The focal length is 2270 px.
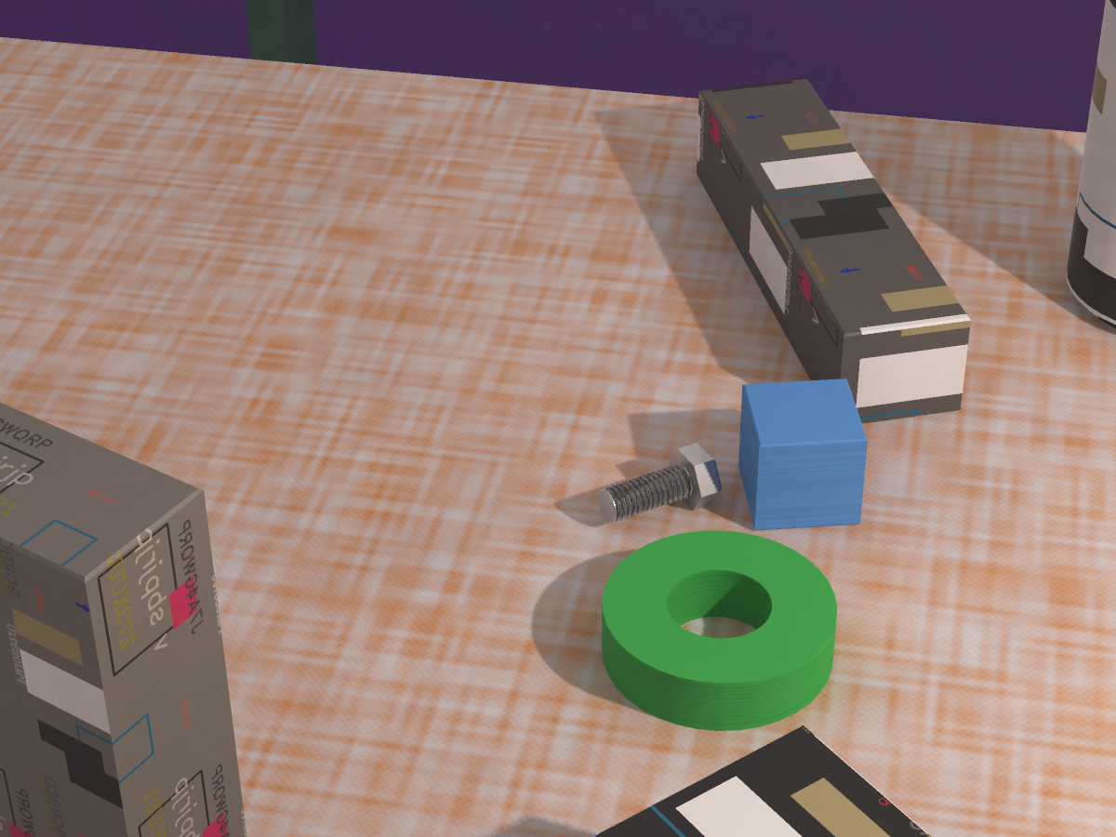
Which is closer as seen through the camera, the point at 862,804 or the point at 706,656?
the point at 862,804

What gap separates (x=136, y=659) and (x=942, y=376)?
373 millimetres

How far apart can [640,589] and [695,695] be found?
0.146ft

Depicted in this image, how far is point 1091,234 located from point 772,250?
0.381 feet

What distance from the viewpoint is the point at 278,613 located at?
716 mm

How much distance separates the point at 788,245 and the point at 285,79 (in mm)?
293

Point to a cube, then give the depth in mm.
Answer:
(802, 454), 730 mm

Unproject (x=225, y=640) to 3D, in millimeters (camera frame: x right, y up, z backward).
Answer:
(-103, -69, -706)

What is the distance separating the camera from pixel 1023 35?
259.7cm

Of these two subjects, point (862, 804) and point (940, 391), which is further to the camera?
point (940, 391)

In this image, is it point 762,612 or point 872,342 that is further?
point 872,342

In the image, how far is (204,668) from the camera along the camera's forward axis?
20.76 inches

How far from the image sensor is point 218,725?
54.0 centimetres

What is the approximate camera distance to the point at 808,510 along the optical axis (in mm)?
744

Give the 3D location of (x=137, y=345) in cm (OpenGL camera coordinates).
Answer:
(-15.6, 2.7, -84.0)

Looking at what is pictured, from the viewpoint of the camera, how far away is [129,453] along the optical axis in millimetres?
785

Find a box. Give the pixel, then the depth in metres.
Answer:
(830, 251), 0.815 metres

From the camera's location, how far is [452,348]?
2.745 feet

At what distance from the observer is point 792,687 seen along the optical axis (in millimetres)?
670
